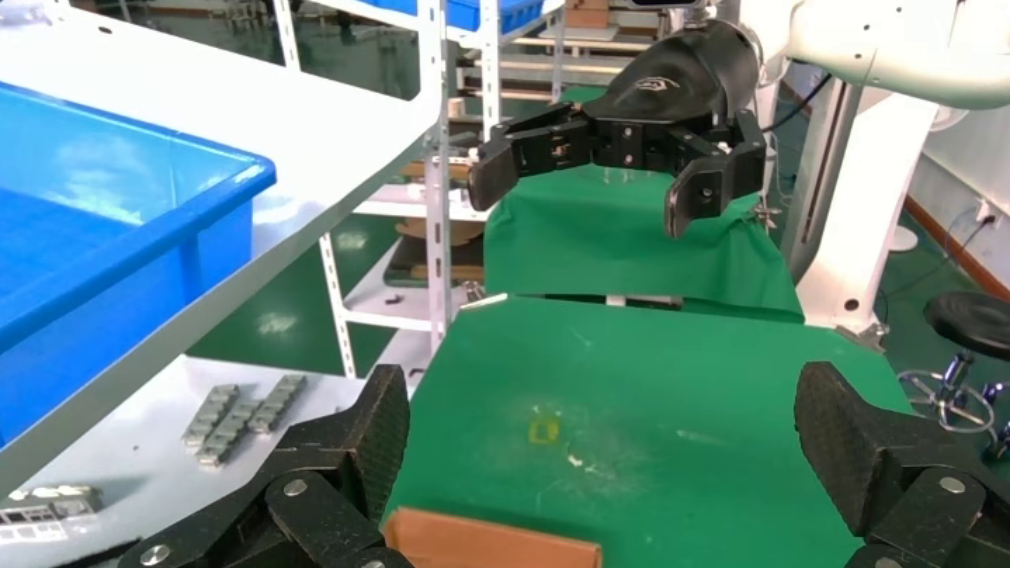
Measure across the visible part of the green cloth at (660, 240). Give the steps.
True span ≈ 63.3 cm
Endpoints: (488, 223), (777, 252)
Apparent span = √((777 − 488)² + (252 − 223)²) = 290 px
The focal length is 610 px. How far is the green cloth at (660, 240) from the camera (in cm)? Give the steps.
Depth = focal length × true span / apparent span = 610 × 63.3 / 290 = 133.1 cm
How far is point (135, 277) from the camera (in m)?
0.291
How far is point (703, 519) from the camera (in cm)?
58.6
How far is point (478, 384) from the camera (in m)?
0.734
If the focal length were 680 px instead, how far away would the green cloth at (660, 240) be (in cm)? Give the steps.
Depth = focal length × true span / apparent span = 680 × 63.3 / 290 = 148.4 cm
